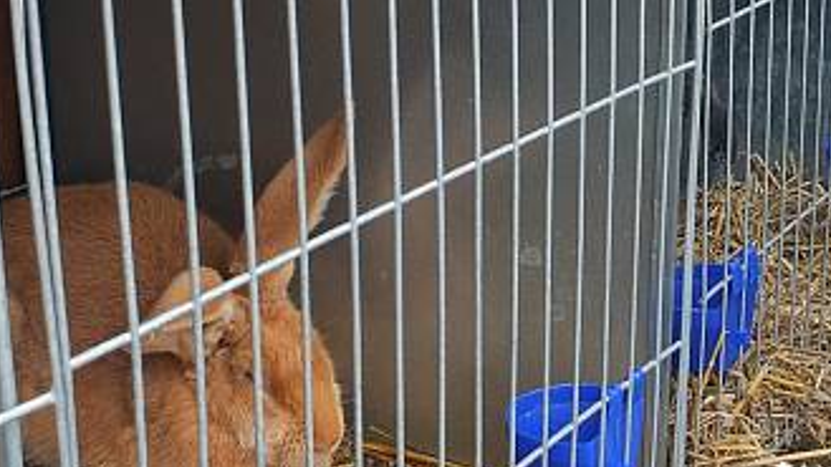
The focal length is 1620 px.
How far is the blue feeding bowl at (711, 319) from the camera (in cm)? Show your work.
Endpoints: (717, 258), (717, 375)
Physical size ≈ 18.8 cm
Size in the image = 375 - 258 = 117 px
Depth = focal length · physical size / size in the image = 1620 · 18.8 / 117 = 260.3 cm
